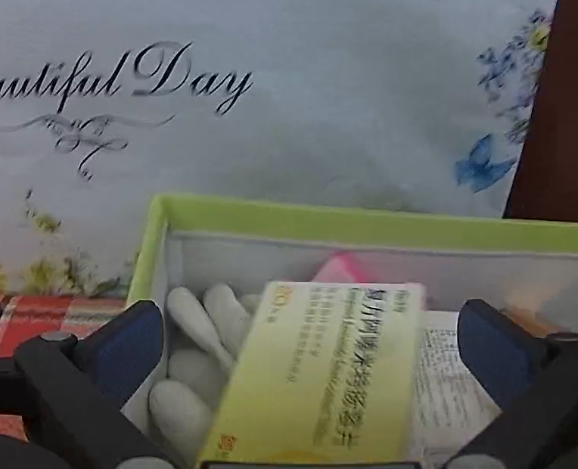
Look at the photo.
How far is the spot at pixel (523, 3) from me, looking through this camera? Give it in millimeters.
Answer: Around 245 mm.
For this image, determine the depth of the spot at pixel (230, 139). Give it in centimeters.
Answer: Around 27.2 cm.
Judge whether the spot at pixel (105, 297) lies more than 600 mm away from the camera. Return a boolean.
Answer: False
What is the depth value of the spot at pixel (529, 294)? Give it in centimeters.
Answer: Around 26.9 cm.
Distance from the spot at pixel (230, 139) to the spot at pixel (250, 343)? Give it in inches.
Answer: Around 4.2 in.
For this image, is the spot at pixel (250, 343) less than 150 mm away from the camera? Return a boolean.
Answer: False
